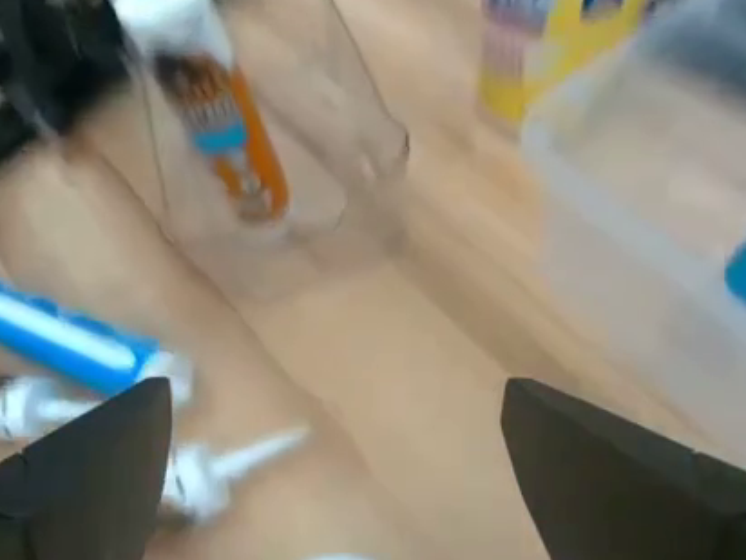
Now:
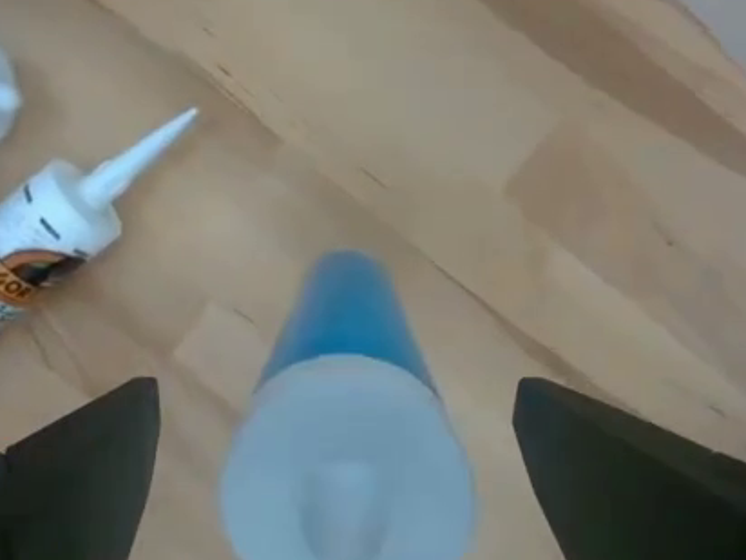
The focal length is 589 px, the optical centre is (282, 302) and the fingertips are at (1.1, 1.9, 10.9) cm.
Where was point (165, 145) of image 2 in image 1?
[280, 450]
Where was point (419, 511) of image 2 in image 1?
out of view
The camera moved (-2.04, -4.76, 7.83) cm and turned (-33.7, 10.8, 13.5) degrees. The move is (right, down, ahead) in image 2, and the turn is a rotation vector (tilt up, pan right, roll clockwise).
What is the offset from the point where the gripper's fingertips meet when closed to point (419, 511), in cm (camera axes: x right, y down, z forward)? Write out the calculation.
Match in image 1: out of view, so can't triangulate
Estimated depth: about 10.2 cm
Right of the camera = (x - centre x) * depth / focal length = (419 - 282) * 10.2 / 589 = 2.4 cm
Down from the camera = (y - centre y) * depth / focal length = (511 - 302) * 10.2 / 589 = 3.6 cm
From the fingertips = (right, down, depth) - fingertips = (2.4, 3.6, 10.2) - (1.1, 1.9, 10.9) = (1.3, 1.7, -0.7) cm
Between the fingers? maybe
